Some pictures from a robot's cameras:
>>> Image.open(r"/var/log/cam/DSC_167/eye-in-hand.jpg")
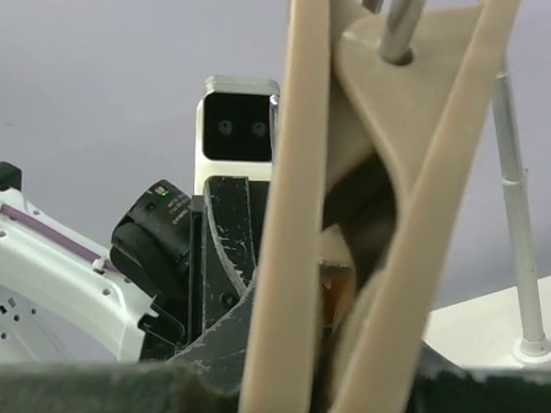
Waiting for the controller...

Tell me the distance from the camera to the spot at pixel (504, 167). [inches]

21.3

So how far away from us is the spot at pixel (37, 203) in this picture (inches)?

30.9

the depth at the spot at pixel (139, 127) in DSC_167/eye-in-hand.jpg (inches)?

29.5

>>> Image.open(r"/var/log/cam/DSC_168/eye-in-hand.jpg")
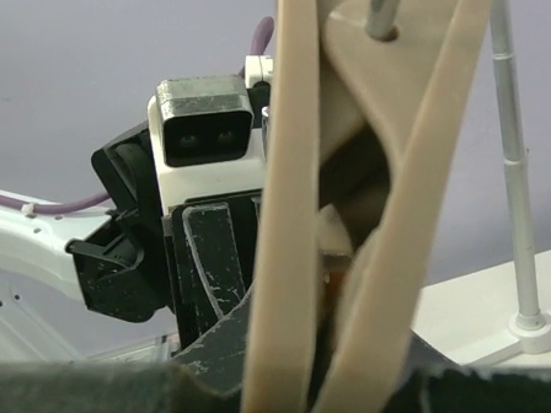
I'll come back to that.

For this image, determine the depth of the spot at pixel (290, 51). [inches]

2.9

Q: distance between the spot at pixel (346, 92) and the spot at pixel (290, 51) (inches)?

0.4

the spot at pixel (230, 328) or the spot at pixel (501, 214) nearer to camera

spot at pixel (230, 328)

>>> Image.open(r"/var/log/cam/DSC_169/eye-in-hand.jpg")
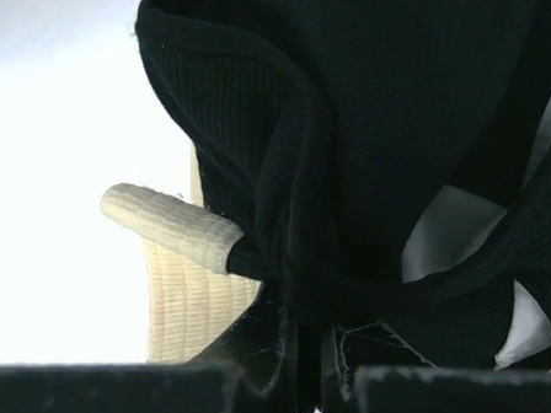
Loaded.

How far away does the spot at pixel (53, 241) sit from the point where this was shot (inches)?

11.0

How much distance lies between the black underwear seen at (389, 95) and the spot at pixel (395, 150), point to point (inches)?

0.5

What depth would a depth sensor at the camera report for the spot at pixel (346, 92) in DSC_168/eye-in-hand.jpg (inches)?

3.0

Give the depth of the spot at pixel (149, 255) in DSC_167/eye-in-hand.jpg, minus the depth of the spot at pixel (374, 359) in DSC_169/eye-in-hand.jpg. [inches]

10.5

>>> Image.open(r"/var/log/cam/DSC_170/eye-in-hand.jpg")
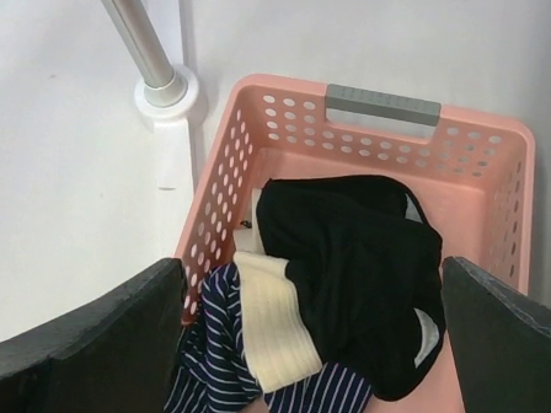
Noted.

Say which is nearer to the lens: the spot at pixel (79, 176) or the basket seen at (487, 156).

basket seen at (487, 156)

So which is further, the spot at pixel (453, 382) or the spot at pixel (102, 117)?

spot at pixel (102, 117)

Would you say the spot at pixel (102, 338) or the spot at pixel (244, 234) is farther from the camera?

spot at pixel (244, 234)

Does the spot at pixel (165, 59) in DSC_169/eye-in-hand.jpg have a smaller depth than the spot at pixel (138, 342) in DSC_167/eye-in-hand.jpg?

yes

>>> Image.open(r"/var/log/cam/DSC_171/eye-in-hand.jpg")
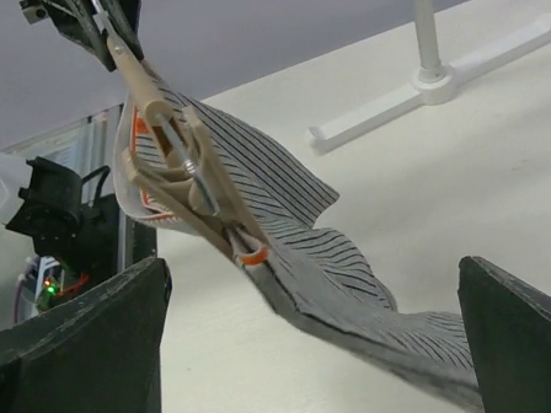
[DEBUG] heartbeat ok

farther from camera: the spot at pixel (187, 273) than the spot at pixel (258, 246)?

yes

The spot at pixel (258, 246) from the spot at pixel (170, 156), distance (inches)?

1.5

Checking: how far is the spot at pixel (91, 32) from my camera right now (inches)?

12.4

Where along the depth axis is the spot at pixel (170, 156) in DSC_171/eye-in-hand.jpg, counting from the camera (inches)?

6.3

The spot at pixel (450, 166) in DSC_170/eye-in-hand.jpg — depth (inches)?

15.6

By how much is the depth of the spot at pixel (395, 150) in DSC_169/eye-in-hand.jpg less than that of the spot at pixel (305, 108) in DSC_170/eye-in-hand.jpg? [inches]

10.5

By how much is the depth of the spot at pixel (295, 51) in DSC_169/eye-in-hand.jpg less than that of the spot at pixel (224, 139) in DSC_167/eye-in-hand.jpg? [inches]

6.8

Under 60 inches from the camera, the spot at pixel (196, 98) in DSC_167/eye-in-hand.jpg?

yes

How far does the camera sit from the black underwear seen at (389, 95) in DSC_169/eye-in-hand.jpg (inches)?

4.5

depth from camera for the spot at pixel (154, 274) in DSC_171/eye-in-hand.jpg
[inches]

5.4

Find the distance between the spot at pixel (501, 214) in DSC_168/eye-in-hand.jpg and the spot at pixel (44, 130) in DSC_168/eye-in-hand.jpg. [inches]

27.7

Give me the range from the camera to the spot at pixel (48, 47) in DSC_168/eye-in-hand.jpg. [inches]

27.8

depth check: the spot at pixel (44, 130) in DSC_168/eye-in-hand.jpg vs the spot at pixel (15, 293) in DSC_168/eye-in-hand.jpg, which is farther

spot at pixel (44, 130) in DSC_168/eye-in-hand.jpg

